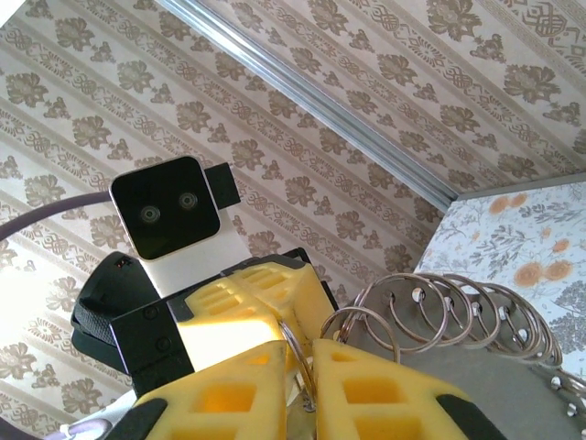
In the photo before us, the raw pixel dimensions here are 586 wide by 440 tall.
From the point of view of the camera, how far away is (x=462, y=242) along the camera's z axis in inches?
26.05

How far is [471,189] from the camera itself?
77.2 centimetres

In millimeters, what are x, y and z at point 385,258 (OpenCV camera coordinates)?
(205, 87, 813)

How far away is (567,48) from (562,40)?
0.42 inches

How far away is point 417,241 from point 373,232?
112 millimetres

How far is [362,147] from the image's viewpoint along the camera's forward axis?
804mm

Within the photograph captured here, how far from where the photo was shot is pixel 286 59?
0.731 meters

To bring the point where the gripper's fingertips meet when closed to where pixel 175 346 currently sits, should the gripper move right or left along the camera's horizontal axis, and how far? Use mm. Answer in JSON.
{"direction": "left", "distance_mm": 55}

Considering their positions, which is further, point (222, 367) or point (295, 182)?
point (295, 182)

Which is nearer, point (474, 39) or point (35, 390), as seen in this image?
point (474, 39)

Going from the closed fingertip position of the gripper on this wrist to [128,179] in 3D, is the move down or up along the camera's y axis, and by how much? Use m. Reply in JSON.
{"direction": "up", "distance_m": 0.054}

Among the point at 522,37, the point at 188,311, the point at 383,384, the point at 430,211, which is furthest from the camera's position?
the point at 430,211

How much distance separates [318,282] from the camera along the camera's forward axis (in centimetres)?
12.6

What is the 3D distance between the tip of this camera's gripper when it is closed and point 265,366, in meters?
0.020

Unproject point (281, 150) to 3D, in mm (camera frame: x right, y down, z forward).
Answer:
(-30, -148, 773)

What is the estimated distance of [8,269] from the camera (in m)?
0.650

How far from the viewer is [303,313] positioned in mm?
104

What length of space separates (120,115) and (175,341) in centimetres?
67.5

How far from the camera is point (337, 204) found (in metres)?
0.794

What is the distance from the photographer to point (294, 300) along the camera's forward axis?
0.342 ft

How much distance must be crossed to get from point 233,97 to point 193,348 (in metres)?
0.721

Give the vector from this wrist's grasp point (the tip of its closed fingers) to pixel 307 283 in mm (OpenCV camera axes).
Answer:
(3, -15, 25)

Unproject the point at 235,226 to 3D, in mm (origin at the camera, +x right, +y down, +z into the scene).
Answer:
(-124, 15, 745)

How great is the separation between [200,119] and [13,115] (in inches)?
13.38

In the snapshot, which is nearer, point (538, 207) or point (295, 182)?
point (538, 207)

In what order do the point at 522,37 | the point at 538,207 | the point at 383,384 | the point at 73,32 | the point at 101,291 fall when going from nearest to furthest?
the point at 383,384
the point at 101,291
the point at 522,37
the point at 538,207
the point at 73,32

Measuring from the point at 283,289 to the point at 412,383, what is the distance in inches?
2.26
